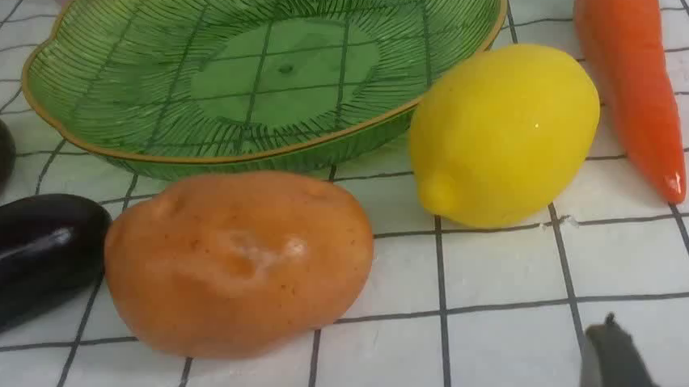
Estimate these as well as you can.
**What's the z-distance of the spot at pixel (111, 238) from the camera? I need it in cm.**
Its depth is about 26.3 cm.

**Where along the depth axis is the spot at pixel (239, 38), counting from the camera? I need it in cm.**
It's roughly 45.4 cm from the lens.

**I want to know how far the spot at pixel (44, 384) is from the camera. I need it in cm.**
28.4 cm or so.

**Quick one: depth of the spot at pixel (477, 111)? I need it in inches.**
Roughly 10.4 in from the viewpoint.

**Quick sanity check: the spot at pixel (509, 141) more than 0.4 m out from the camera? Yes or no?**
no

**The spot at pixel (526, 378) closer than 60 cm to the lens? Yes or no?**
yes

